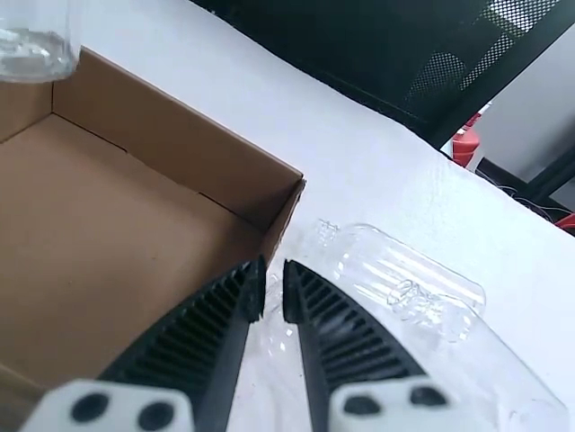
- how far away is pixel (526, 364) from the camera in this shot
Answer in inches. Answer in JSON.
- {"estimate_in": 11.9}
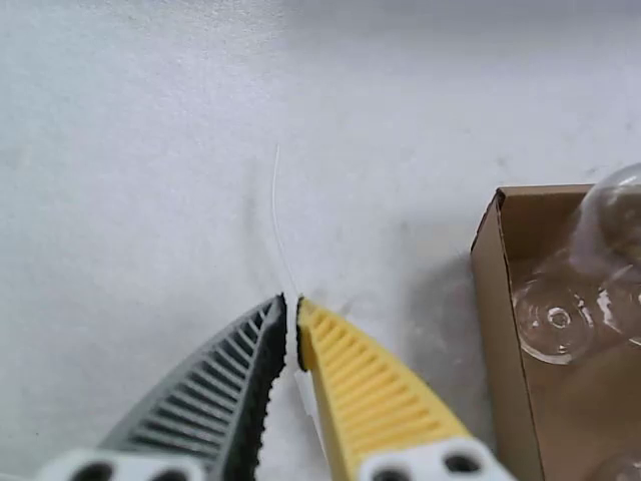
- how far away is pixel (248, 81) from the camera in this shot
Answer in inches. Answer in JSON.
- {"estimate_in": 10.4}
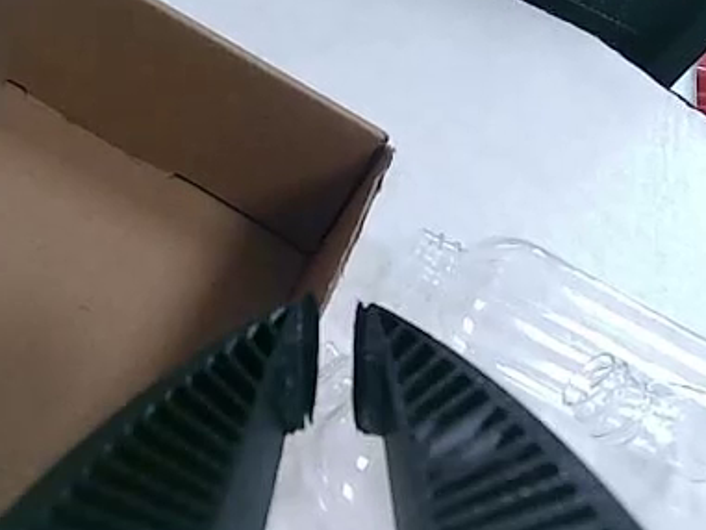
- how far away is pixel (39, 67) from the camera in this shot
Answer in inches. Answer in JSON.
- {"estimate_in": 9.7}
